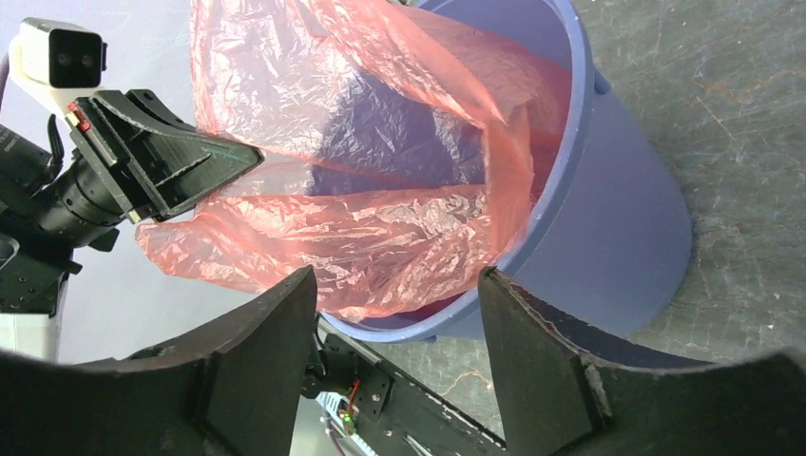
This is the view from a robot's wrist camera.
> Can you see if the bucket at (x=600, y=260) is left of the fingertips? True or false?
False.
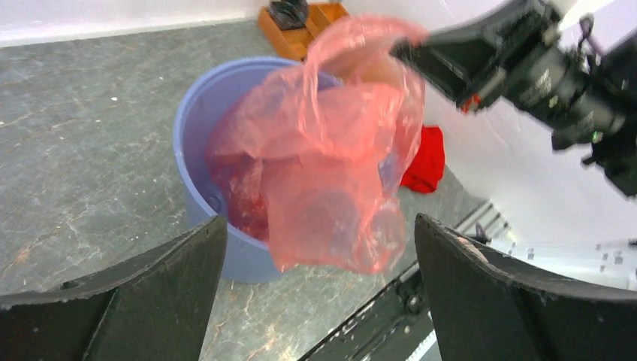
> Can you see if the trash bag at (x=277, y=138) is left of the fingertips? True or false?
True.
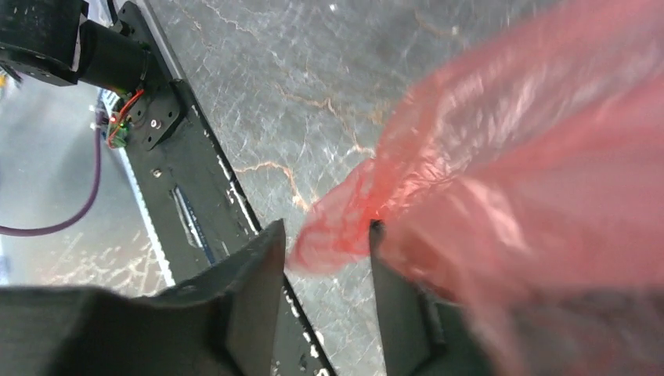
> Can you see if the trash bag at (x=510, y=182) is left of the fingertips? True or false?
False.
